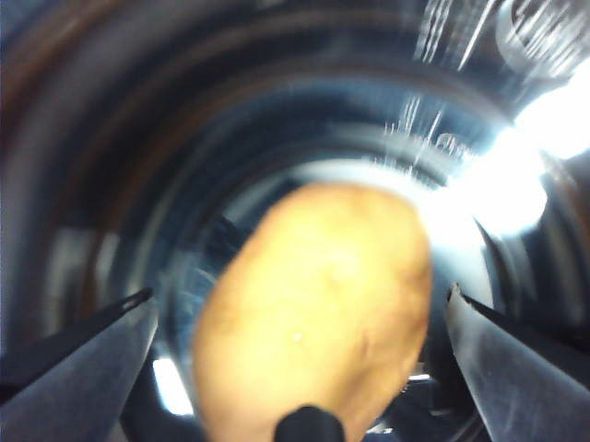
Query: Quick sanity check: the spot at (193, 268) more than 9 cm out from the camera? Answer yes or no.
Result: Yes
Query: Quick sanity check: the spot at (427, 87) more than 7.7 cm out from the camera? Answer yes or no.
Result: Yes
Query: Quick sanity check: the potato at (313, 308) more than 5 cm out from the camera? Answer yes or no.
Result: Yes
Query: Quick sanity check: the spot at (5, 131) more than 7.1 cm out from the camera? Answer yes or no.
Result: Yes
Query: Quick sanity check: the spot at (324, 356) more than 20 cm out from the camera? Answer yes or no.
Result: No
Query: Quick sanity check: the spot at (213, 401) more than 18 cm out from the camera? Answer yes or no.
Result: No
